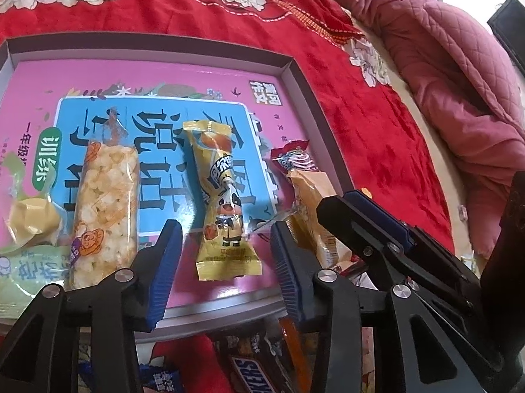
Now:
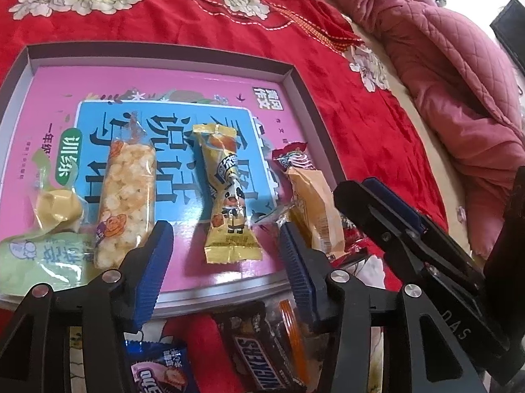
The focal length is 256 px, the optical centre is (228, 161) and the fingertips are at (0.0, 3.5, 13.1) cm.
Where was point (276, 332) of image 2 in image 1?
[277, 350]
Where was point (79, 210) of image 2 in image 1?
[55, 220]
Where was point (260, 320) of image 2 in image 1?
[259, 340]
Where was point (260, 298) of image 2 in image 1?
[259, 317]
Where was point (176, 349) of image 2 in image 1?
[167, 373]
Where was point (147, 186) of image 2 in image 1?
[128, 195]
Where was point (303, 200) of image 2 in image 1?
[306, 206]
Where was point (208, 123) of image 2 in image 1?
[200, 120]
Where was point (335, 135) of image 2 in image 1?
[338, 132]
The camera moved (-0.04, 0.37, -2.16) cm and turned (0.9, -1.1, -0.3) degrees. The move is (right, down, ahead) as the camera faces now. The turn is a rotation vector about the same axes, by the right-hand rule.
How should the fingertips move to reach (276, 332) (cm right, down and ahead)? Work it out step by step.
In image 1: (277, 350)
Lens distortion: too large to triangulate
Depth ≈ 14.5 cm
Right of the camera ≈ 3.3 cm
Down from the camera ≈ 11.8 cm
Offset = (right, down, depth) − fingertips = (3.3, 11.8, 14.5) − (0.0, 3.5, 13.1) = (3.3, 8.3, 1.4) cm
If I closed now, would that point be between the fingertips? no
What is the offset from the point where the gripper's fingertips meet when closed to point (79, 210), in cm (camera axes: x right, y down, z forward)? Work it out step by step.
In image 1: (55, 220)
Lens distortion: too large to triangulate
Depth ≈ 13.9 cm
Right of the camera ≈ -9.4 cm
Down from the camera ≈ 3.1 cm
Offset = (right, down, depth) − fingertips = (-9.4, 3.1, 13.9) − (0.0, 3.5, 13.1) = (-9.4, -0.4, 0.8) cm
If I closed now, would that point be between the fingertips? no
